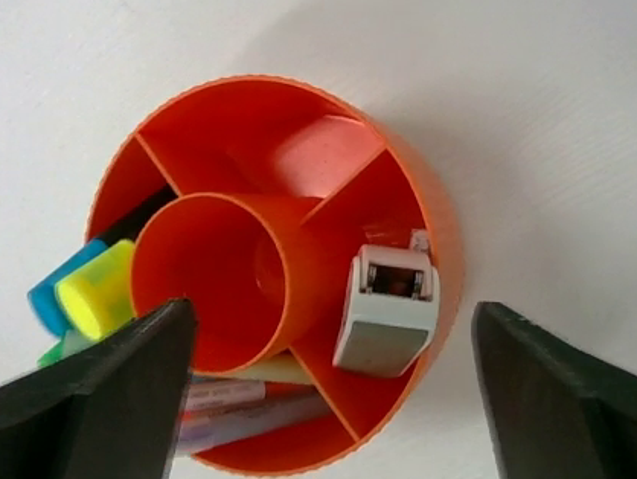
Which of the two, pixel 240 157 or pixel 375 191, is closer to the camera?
pixel 375 191

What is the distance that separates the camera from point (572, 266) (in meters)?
0.27

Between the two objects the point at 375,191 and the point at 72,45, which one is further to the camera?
the point at 72,45

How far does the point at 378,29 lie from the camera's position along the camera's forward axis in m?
0.29

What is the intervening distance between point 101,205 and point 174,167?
0.120ft

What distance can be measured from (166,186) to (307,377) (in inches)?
4.11

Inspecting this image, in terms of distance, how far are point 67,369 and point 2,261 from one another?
0.33 meters

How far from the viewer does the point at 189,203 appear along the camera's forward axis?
20.7 cm

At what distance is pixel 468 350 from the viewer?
11.16 inches

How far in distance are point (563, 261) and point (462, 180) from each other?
0.06m

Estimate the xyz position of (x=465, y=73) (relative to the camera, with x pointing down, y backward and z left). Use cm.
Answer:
(-7.8, -27.9, -6.9)

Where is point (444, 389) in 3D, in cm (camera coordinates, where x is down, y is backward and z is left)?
(7.2, -28.9, -6.1)

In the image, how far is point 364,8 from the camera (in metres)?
0.29

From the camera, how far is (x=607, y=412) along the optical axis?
0.08 m

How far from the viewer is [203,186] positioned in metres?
0.25

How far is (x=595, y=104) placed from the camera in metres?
0.26

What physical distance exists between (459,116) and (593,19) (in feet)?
0.23

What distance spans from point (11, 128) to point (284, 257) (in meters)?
0.28

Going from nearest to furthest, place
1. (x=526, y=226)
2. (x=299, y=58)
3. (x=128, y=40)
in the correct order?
1. (x=526, y=226)
2. (x=299, y=58)
3. (x=128, y=40)

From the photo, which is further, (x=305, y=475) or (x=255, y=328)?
(x=305, y=475)

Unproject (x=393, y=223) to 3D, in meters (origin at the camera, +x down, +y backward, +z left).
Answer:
(-0.007, -0.243, -0.031)

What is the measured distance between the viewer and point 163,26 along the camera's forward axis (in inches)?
13.32

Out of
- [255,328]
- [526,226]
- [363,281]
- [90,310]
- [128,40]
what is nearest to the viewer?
[363,281]
